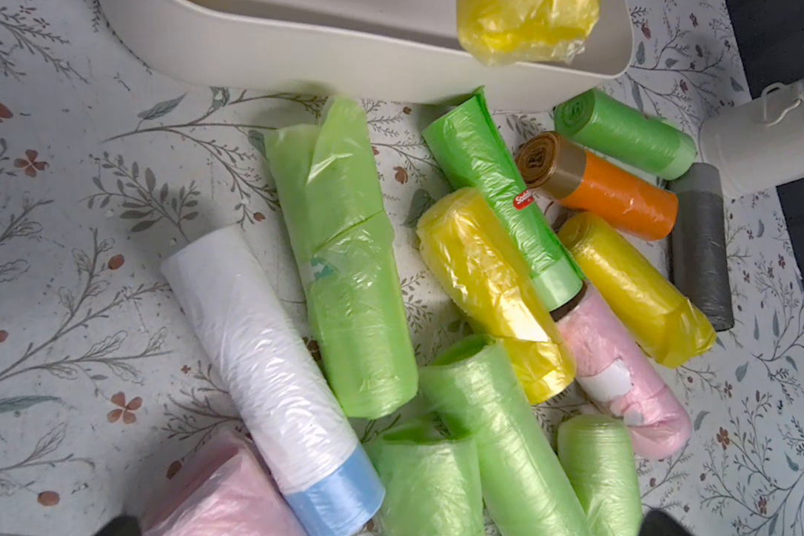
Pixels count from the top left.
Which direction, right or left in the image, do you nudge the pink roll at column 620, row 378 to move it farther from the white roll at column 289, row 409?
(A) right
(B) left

(A) right

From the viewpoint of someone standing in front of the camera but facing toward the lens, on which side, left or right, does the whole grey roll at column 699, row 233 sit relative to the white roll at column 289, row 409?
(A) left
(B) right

(A) left

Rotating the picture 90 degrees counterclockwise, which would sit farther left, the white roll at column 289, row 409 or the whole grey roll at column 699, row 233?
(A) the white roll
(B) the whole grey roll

(B) the whole grey roll

